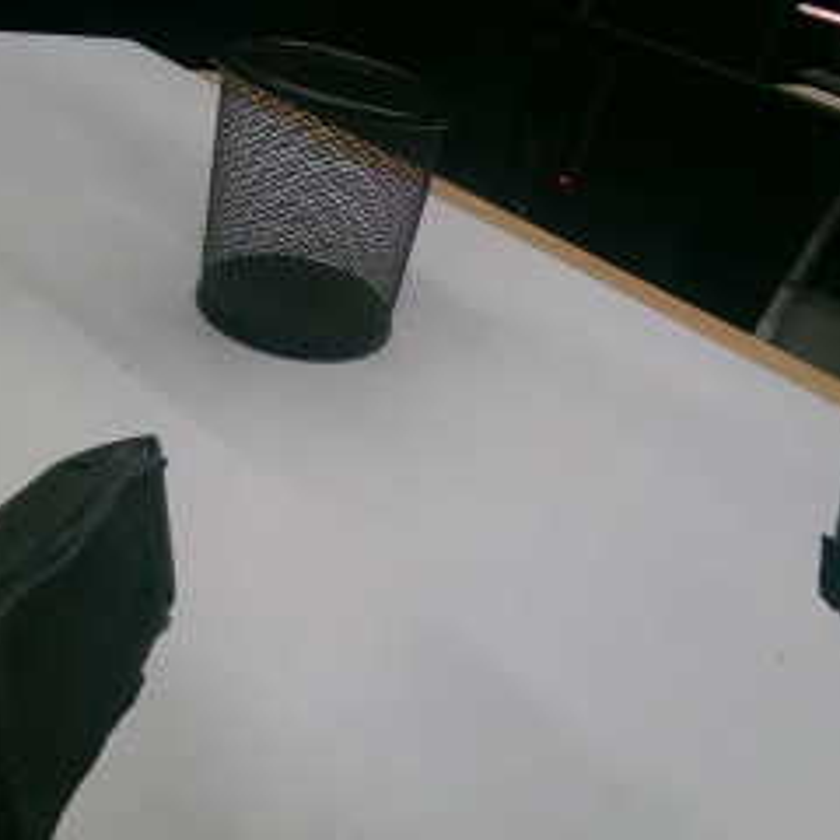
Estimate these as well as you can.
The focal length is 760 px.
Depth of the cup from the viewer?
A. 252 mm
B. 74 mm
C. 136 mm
A
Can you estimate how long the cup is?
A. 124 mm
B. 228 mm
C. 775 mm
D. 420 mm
A
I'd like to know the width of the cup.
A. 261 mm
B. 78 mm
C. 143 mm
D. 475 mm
B
